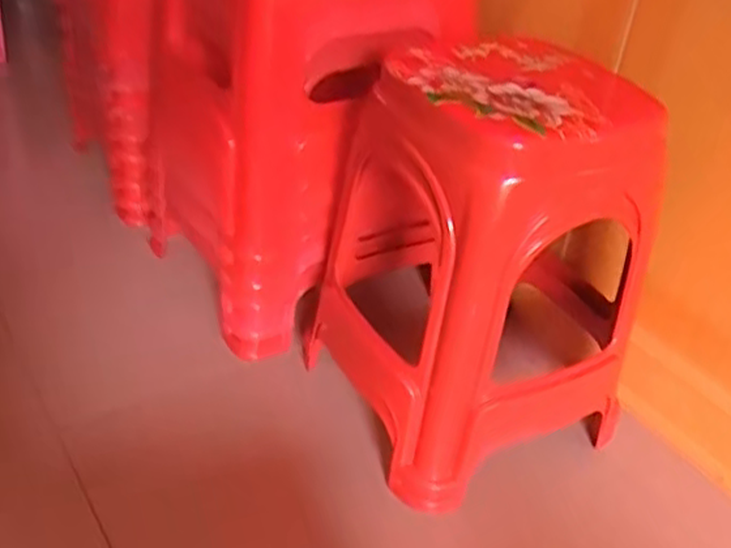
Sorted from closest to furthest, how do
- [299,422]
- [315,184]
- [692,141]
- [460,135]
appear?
1. [460,135]
2. [692,141]
3. [315,184]
4. [299,422]

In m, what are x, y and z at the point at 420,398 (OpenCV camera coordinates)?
(0.062, 0.140, 0.883)

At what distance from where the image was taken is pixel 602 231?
1108 millimetres

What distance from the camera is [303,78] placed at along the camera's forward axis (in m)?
0.946

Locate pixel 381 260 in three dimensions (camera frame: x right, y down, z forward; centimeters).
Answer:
(2.3, -1.9, 110.0)

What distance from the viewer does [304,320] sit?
107.4cm

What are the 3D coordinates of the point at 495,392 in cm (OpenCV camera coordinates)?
(14.2, 12.9, 85.5)

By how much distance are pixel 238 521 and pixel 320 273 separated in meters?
0.363

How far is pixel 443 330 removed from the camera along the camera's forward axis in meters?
0.842

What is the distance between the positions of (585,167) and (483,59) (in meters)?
0.217

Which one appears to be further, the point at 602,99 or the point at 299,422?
the point at 299,422

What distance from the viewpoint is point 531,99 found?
0.840 metres

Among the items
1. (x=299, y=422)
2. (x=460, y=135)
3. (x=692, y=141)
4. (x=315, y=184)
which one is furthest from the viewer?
(x=299, y=422)

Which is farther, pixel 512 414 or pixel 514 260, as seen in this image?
pixel 512 414

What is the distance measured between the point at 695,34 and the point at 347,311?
531 mm

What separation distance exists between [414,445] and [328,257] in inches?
11.26

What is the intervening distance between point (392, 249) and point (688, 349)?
0.410 meters

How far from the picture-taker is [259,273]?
101.5cm

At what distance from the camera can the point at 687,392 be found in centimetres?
100.2

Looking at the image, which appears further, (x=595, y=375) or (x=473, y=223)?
(x=595, y=375)

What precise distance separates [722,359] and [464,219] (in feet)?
1.346

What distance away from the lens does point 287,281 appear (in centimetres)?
104.0

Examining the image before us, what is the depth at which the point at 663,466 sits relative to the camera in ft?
3.320
